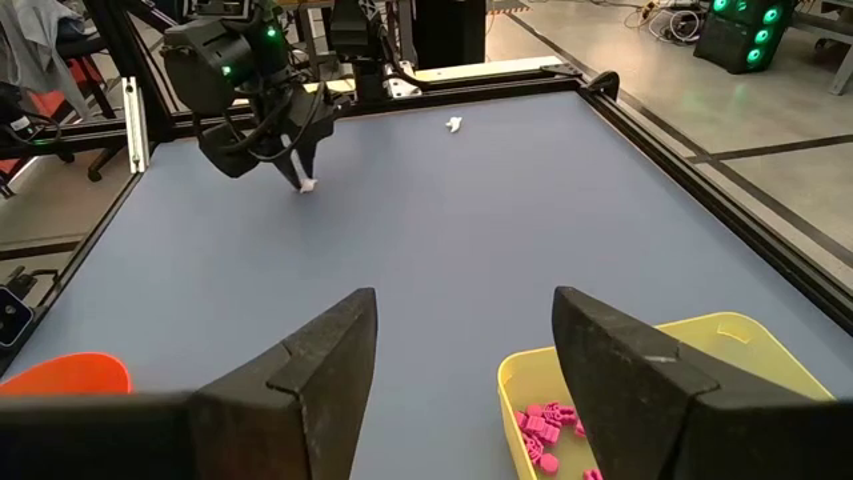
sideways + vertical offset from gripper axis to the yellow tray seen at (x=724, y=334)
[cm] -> 20.3 cm right, 11.7 cm down
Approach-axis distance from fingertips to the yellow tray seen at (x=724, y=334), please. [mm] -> about 169 mm
